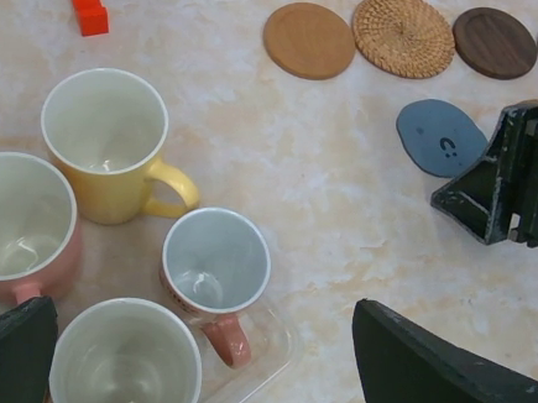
Input: What does the yellow cup at column 105, row 120 measure lengthwise?
Output: around 4.2 inches
Input: Please work out how wide the yellow cup at column 105, row 120 is.
Output: 2.9 inches wide.
Input: Camera-to-green-handled cup at column 128, row 365 range?
Output: Roughly 15.2 inches.
Input: Which is the more faraway one, the pink handle at column 225, row 336 or the yellow cup at column 105, row 120?
Output: Looks like the yellow cup.
